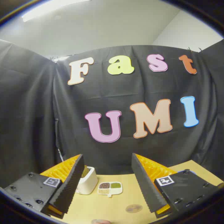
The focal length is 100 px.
Going by depth from the camera, is point <29, 99> the nearer one relative to the small white dish near <110, 188>?
=> No.
distance from camera to point <169, 102>, in millimeters? Leave out the unit.
=> 753
Point <55, 72> is how far from the camera, in millimeters? Leave out the unit.
=> 883
Tell me: point <104, 135> or the white pot near <88, 183>, which is nearer the camera?
=> white pot near <88, 183>
Could you estimate how far point <95, 115> is from the camera, in millimeters? Leave out the unit.
=> 814
For this image, determine the depth of point <100, 103>. I need it in millimeters. Leave out the unit.
=> 817
